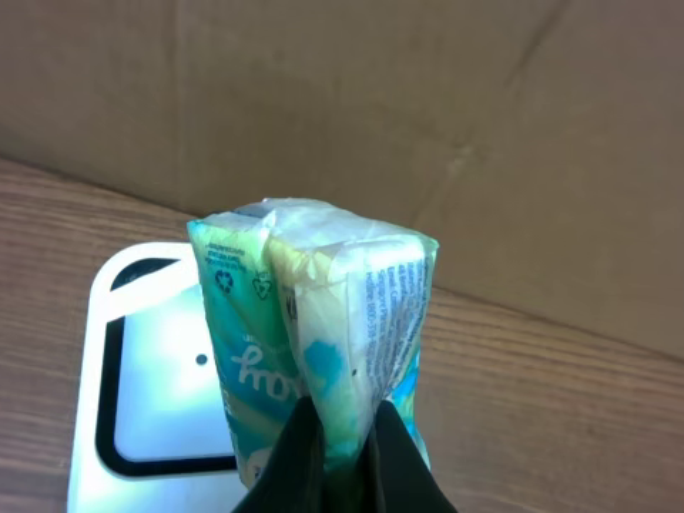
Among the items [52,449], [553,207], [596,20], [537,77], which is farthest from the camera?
[553,207]

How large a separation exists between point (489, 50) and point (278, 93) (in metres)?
0.102

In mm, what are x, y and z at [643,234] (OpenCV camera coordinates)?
(176, -13, 260)

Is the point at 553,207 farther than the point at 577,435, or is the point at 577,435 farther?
the point at 577,435

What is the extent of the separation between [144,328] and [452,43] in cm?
17.4

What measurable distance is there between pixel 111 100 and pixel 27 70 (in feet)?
0.143

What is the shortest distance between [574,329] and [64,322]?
34.5 cm

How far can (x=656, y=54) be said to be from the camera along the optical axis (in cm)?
17.8

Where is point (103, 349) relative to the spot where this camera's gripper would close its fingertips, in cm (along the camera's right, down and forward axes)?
(-9.7, 0.2, 8.9)

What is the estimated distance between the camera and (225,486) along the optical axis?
184 millimetres

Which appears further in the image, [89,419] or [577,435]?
[577,435]

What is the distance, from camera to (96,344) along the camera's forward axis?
0.602ft

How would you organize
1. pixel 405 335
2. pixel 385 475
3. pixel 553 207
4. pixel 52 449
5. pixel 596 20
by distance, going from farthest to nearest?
pixel 553 207 > pixel 52 449 > pixel 596 20 > pixel 405 335 > pixel 385 475

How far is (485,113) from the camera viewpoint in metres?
0.217

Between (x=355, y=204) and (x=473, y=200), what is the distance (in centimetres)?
7.1

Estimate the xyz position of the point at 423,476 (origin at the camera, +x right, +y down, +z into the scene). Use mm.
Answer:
(11, 31, 64)

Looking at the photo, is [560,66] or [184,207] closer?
[560,66]

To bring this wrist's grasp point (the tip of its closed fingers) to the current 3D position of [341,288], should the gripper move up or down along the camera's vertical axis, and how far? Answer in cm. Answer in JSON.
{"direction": "up", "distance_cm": 2.9}

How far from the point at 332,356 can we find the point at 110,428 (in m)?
0.141

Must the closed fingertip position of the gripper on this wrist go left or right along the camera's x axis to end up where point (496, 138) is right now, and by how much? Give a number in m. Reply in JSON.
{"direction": "right", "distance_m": 0.074}

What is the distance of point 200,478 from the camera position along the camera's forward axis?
0.183 metres

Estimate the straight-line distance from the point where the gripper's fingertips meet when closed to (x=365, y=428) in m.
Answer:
0.013

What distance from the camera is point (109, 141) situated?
0.923 feet

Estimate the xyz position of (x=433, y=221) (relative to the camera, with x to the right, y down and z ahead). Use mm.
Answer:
(58, -22, 288)

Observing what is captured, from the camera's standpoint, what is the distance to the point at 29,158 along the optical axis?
303 mm

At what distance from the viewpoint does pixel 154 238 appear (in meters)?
0.297

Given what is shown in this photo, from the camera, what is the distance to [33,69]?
247mm
